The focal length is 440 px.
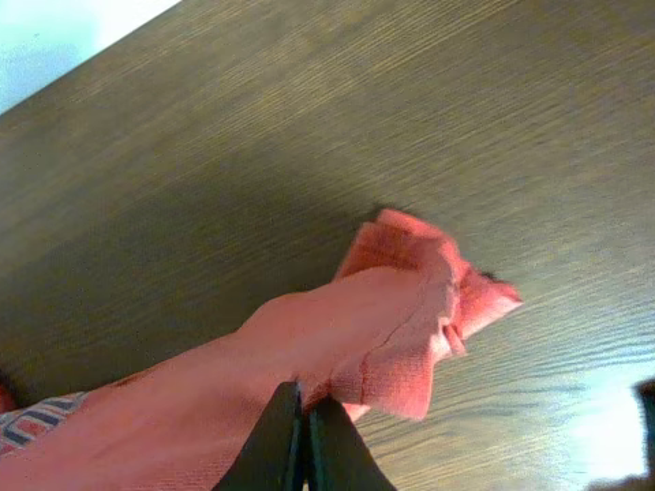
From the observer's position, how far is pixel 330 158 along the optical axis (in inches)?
13.98

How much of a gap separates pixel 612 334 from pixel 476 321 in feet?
0.300

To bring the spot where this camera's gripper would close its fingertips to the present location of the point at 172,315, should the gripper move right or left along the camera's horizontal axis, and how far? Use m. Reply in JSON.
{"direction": "left", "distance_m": 0.129}

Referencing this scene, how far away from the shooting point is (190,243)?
0.375 m

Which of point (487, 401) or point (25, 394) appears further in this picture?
point (25, 394)

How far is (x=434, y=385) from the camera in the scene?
13.26 inches

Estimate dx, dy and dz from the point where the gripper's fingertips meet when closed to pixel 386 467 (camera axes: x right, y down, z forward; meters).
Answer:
(0.051, 0.136, 0.247)

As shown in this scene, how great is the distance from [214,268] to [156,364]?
3.97 inches

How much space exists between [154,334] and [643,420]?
37.5cm

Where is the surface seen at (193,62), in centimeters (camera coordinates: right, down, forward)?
(-11.7, -16.0, 37.8)

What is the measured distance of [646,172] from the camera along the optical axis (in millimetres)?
316

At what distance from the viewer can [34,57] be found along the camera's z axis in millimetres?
367

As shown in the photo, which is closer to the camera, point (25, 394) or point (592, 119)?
point (592, 119)

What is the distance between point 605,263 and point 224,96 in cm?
31.9

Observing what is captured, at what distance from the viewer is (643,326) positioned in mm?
314

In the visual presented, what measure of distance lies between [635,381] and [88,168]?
18.46 inches

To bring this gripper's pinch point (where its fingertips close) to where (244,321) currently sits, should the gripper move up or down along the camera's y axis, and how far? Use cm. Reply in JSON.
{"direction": "down", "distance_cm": 2.8}

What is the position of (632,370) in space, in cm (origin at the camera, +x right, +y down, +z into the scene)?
(21.0, 8.6, 31.5)

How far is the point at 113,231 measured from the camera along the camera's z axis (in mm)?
388

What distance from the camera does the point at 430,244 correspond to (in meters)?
0.332

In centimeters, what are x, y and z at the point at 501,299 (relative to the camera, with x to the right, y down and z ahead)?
(12.4, 3.9, 32.4)

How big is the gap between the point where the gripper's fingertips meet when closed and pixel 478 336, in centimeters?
26.7

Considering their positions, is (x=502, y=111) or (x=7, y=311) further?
(x=7, y=311)

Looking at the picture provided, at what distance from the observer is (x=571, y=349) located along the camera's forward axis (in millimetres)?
322

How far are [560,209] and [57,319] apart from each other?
0.433 meters
